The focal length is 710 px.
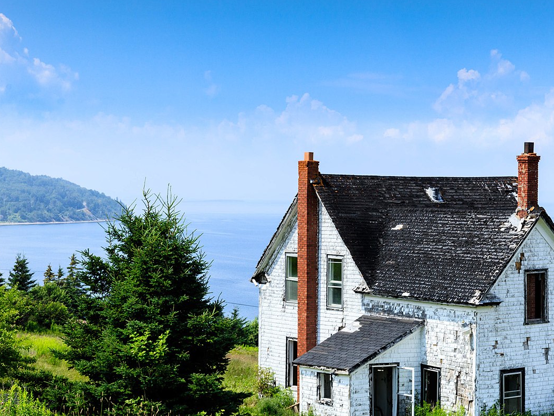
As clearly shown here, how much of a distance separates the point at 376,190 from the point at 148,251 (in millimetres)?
15038

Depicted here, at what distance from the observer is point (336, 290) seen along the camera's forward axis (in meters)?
26.0

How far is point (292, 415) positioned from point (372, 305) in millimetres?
4647

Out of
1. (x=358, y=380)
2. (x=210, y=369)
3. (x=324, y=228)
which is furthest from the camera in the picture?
(x=324, y=228)

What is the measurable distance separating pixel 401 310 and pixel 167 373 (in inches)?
466

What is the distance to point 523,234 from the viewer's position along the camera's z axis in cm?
2316

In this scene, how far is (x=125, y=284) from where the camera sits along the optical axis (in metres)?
14.5

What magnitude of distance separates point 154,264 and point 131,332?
55.5 inches

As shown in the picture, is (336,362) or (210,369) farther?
(336,362)

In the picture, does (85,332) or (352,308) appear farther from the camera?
(352,308)

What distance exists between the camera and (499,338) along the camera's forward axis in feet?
73.5

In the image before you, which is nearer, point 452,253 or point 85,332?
point 85,332

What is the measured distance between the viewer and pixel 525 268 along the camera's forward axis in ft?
76.3

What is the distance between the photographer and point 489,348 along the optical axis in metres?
22.2

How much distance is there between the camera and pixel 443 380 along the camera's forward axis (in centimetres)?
2270

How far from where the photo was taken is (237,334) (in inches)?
589

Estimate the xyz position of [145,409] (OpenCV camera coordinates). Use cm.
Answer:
(-251, 384, 1362)

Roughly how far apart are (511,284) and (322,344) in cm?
654

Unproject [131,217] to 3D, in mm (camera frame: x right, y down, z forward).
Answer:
(-3144, 218, 15425)

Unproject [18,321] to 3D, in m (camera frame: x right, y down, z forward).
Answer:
(-17.08, 7.49, 47.20)

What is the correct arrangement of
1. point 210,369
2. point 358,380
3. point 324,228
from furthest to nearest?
point 324,228 > point 358,380 > point 210,369

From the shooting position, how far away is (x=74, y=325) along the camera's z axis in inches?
609

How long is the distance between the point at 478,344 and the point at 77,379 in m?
12.8
